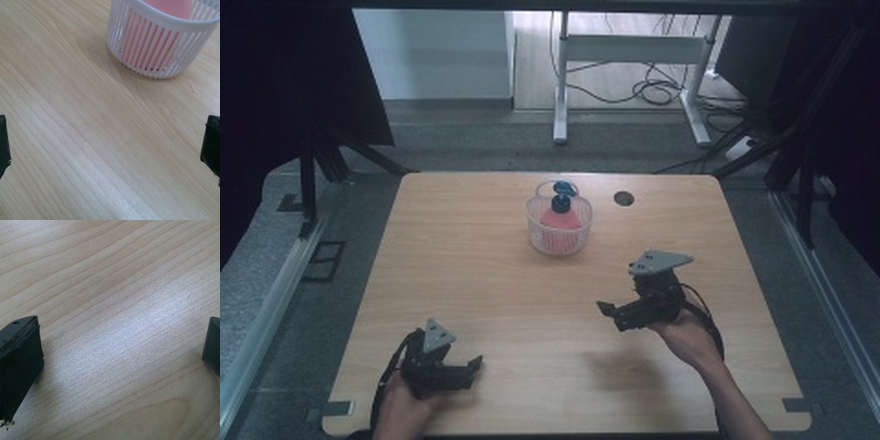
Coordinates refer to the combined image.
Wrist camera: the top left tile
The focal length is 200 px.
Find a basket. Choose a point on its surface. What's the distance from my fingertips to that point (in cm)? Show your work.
Where the fingertips would meet: at (102, 121), depth ~ 11.2 cm
Basket: at (163, 39), depth ~ 20.6 cm
Ahead = object depth - fingertip depth = 20.6 - 11.2 = 9.4 cm
Right of the fingertips ~ 7.1 cm
Down from the fingertips ~ -8.0 cm
Total distance = sqrt(ahead**2 + right**2 + down**2) = sqrt(9.4**2 + 7.1**2 + (-8.0)**2) = 14.2 cm
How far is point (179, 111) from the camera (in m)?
0.24
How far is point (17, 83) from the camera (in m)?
0.25
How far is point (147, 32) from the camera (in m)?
0.21
